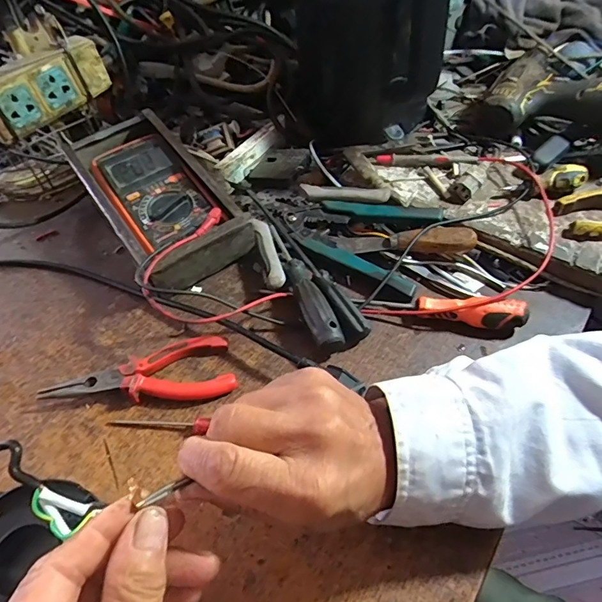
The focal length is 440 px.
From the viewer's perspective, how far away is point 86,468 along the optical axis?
317mm

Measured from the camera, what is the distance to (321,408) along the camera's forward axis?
21.9cm

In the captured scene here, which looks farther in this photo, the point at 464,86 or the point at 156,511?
the point at 464,86

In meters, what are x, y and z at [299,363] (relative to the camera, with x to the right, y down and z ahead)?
(-0.001, 0.050, 0.351)

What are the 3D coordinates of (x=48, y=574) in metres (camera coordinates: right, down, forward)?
(-0.100, 0.109, 0.176)

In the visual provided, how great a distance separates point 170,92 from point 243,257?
0.253 meters

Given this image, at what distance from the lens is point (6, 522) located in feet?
0.976

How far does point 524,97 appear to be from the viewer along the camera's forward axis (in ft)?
1.694

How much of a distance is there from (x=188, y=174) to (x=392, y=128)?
245 mm

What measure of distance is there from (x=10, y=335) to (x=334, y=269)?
30.1 cm

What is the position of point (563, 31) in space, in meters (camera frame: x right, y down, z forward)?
(0.389, -0.400, 0.654)

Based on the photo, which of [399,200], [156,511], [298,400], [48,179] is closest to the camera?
[156,511]

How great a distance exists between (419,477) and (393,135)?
0.416 m

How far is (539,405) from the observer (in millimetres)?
270

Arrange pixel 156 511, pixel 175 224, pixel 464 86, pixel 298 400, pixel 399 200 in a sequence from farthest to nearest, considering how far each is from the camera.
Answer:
pixel 464 86, pixel 399 200, pixel 175 224, pixel 298 400, pixel 156 511

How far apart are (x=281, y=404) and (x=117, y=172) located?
34.5 centimetres

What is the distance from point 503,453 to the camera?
252 mm

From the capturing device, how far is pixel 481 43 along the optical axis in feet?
2.210

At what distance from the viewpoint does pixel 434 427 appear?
0.815ft

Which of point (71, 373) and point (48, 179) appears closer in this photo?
point (71, 373)

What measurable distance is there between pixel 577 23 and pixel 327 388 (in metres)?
0.747

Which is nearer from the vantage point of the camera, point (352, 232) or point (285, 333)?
point (285, 333)

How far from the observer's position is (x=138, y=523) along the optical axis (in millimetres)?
193
